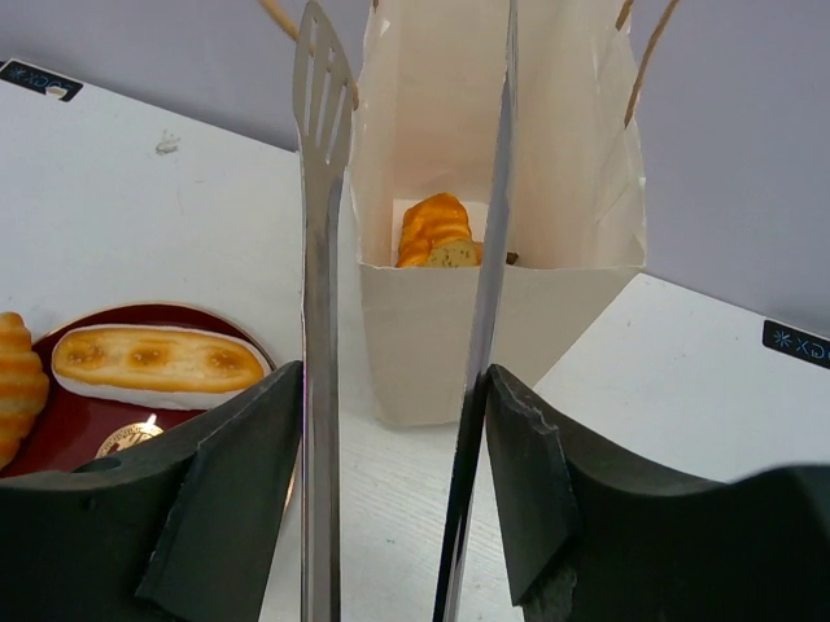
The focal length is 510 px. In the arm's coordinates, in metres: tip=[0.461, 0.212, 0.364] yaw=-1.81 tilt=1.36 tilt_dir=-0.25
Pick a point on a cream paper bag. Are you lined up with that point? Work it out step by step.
Cream paper bag: at (433, 61)
Where the gripper would land if it went straight down: (396, 510)
Error right in the picture ≈ 0.023 m
Error up in the picture ≈ 0.326 m
Picture right, in the arm's axes = (cos(yaw), sin(yaw)) = (cos(-1.81), sin(-1.81)) = (-0.237, -0.972)
Picture up, in the arm's axes = (-sin(yaw), cos(yaw)) = (0.972, -0.237)
Move = error right × picture right + error up × picture up = 0.023 × (-0.237, -0.972) + 0.326 × (0.972, -0.237) = (0.311, -0.100) m
New position = tip + move = (0.461, 0.212) + (0.311, -0.100) = (0.772, 0.112) m
Length of the move = √(0.311² + (-0.100)²) = 0.327 m
Lined up (within 0.02 m)? 0.327 ≥ 0.02, so no
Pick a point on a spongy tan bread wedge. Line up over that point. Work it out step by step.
Spongy tan bread wedge: at (171, 368)
Where the gripper would land if it went straight down: (396, 510)
Error right in the picture ≈ -0.203 m
Error up in the picture ≈ 0.110 m
Picture right, in the arm's axes = (cos(yaw), sin(yaw)) = (cos(-1.81), sin(-1.81)) = (-0.237, -0.972)
Picture up, in the arm's axes = (-sin(yaw), cos(yaw)) = (0.972, -0.237)
Move = error right × picture right + error up × picture up = -0.203 × (-0.237, -0.972) + 0.110 × (0.972, -0.237) = (0.155, 0.171) m
New position = tip + move = (0.461, 0.212) + (0.155, 0.171) = (0.616, 0.383) m
Length of the move = √(0.155² + 0.171²) = 0.231 m
Lined up already (within 0.02 m)? 0.231 ≥ 0.02, so no
